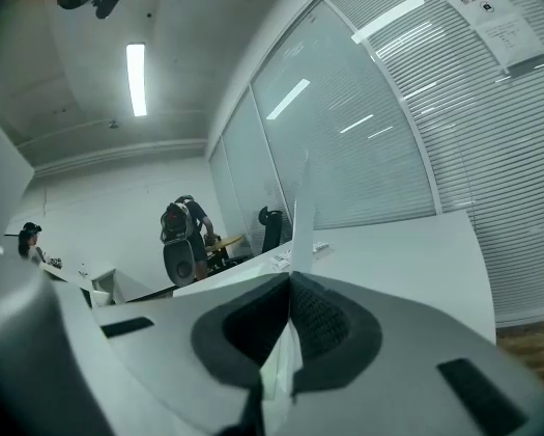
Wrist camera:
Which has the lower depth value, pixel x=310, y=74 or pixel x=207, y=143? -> pixel x=310, y=74
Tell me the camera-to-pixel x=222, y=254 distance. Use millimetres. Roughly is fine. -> 2601
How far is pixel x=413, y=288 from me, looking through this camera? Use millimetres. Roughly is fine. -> 249
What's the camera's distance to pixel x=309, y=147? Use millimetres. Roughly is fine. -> 1011
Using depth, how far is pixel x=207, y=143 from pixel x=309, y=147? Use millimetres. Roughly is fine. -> 2667
